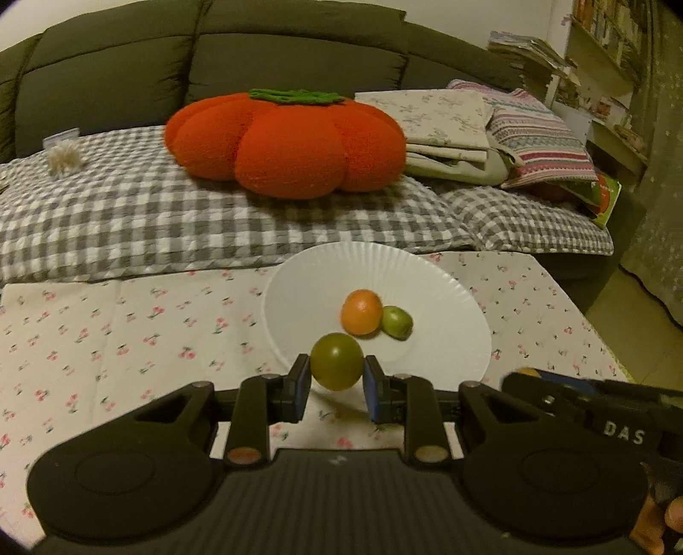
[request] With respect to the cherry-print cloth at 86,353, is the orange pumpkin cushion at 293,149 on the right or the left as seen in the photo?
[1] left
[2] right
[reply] [2]
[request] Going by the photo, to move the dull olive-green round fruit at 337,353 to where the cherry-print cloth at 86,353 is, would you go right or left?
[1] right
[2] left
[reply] [2]
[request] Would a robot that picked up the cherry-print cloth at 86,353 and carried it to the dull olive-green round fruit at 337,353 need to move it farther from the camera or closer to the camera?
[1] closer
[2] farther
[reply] [1]
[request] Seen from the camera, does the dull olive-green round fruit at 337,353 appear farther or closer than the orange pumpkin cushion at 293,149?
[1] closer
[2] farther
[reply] [1]
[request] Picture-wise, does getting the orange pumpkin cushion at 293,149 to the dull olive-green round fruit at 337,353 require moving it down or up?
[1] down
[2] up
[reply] [1]
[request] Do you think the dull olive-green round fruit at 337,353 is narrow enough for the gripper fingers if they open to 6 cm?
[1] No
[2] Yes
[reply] [2]
